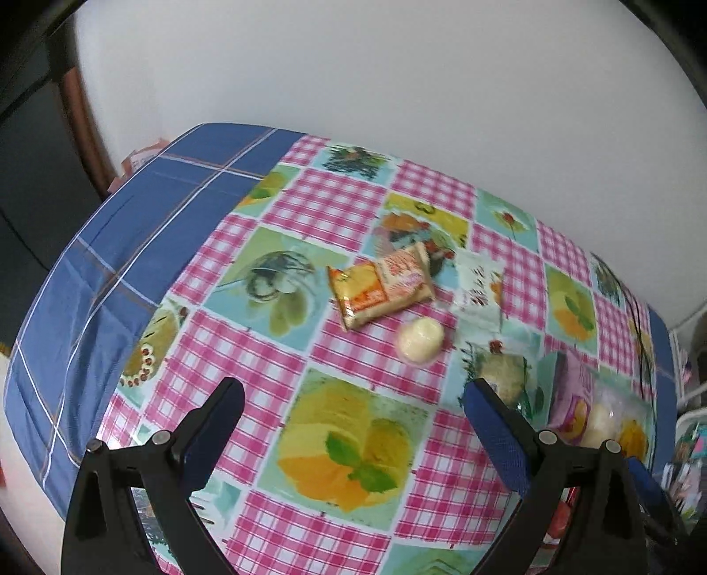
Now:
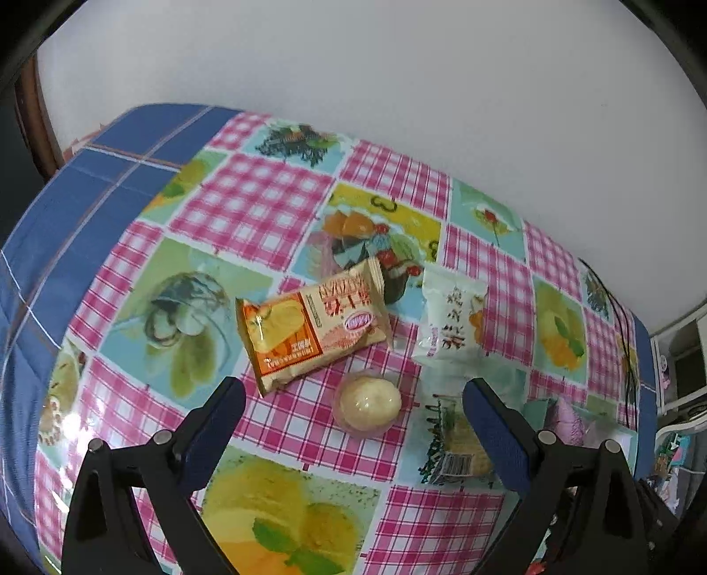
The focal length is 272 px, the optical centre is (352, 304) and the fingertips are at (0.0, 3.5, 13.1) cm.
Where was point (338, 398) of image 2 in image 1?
[397, 337]
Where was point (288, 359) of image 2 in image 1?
[366, 303]
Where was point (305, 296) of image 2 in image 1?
[376, 263]
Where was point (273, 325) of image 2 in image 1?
[354, 280]
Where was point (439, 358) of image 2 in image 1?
[470, 313]
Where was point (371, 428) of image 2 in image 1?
[422, 359]
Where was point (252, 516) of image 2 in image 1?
[327, 430]
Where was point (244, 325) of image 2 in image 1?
[331, 283]
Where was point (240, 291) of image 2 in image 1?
[324, 264]
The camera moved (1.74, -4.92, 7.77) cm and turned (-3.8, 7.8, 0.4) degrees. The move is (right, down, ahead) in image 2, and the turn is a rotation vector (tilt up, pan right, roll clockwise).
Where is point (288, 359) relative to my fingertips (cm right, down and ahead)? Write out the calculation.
Same point in image 1: (366, 303)
Lens distortion: small
With the camera's turn undone = (366, 303) rotated by (3.8, -7.8, -0.4) degrees = (329, 285)
Disparity in y = 285 − 359 = -74 px
Pixels from centre = 285 − 304 = -19 px
Depth = (focal length × move down − pixels from centre × move ahead) ÷ disparity = (272 × (-4.92) − (-19) × 7.77) ÷ (-74) = (-1338.24 − (-147.63)) ÷ (-74) = -1190.61 ÷ (-74) = 16.1 cm
Right of the camera ≈ -3.9 cm
Down from the camera ≈ 3.4 cm
From the fingertips = (right, down, depth) − fingertips = (-3.9, 3.4, 16.1) − (0.0, 3.5, 13.1) = (-3.9, -0.1, 3.0) cm
Between the fingers? no
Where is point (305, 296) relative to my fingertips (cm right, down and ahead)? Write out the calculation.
Same point in image 1: (376, 263)
Lens distortion: small
With the camera's turn undone = (376, 263) rotated by (3.8, -7.8, -0.4) degrees = (339, 244)
Disparity in y = 244 − 296 = -52 px
Pixels from centre = 244 − 304 = -60 px
Depth = (focal length × move down − pixels from centre × move ahead) ÷ disparity = (272 × (-4.92) − (-60) × 7.77) ÷ (-52) = (-1338.24 − (-466.2)) ÷ (-52) = -872.04 ÷ (-52) = 16.8 cm
Right of the camera = (x − centre x) × depth ÷ focal length = (305 − 352) × 16.8 ÷ 272 = -2.9 cm
Down from the camera = (y − centre y) × depth ÷ focal length = (296 − 304) × 16.8 ÷ 272 = -0.5 cm
From the fingertips = (right, down, depth) − fingertips = (-2.9, -0.5, 16.8) − (0.0, 3.5, 13.1) = (-2.9, -4.0, 3.7) cm
Between the fingers? no
